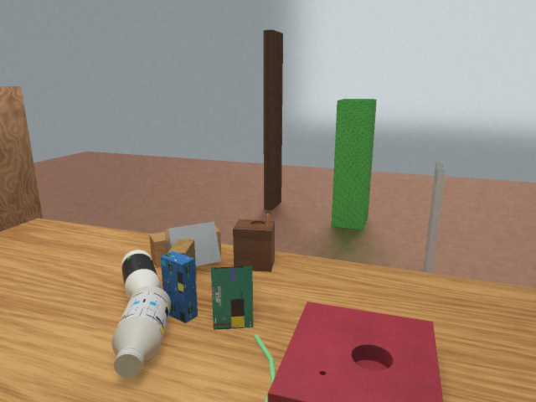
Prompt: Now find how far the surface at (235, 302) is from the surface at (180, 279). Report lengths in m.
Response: 0.08 meters

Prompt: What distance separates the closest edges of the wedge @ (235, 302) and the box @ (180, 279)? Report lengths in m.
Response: 0.02 meters

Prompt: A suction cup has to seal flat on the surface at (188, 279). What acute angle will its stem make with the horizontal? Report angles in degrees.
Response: 0 degrees

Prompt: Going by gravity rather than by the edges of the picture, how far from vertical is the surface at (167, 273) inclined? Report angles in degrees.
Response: 0 degrees

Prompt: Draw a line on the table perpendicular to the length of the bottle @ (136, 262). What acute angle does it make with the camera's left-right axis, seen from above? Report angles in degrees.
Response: 23 degrees

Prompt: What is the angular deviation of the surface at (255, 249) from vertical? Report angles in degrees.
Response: 0 degrees

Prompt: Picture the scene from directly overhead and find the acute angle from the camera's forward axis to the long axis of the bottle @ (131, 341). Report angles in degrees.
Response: 5 degrees

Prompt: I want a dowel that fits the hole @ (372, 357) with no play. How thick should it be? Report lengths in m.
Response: 0.04 meters

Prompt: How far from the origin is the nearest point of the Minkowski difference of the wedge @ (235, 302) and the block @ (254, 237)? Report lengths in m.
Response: 0.01 meters

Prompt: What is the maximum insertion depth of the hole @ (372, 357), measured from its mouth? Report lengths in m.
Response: 0.02 meters

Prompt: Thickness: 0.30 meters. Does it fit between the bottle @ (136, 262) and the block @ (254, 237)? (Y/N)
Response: N

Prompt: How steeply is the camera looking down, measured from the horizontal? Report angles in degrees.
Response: 16 degrees

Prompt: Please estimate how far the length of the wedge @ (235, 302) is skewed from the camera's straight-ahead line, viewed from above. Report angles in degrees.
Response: 6 degrees

